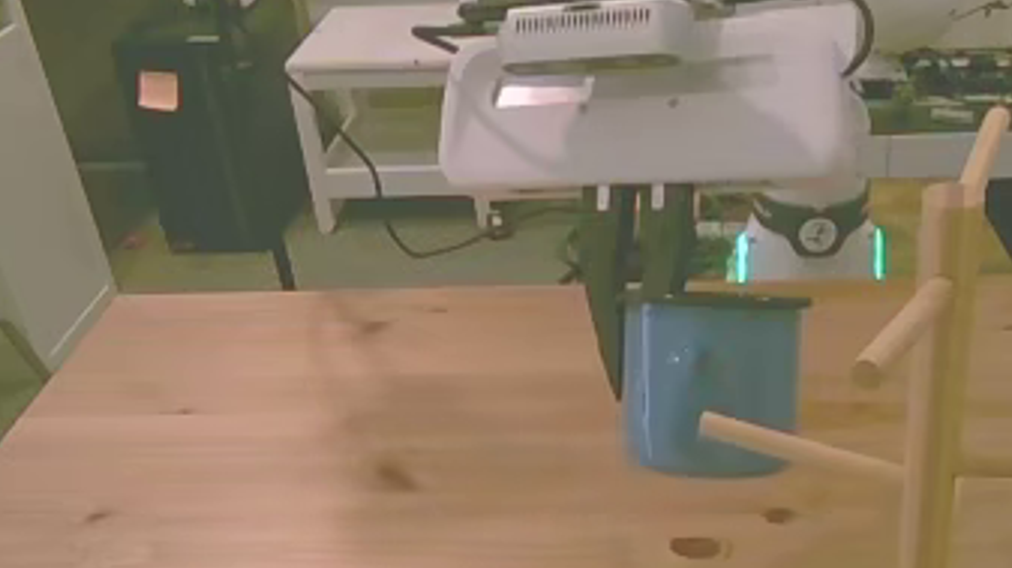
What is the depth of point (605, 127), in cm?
55.1
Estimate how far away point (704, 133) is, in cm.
53.3
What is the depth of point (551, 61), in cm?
56.6
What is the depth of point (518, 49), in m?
0.567
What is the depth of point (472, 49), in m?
0.572
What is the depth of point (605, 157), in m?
0.550
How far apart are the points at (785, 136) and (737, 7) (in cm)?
6.6
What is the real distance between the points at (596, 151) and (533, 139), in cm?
3.4
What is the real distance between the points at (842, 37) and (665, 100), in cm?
8.4
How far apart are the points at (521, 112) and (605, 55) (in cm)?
4.9
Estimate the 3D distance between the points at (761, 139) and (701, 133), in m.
0.028
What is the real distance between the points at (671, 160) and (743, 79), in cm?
4.8
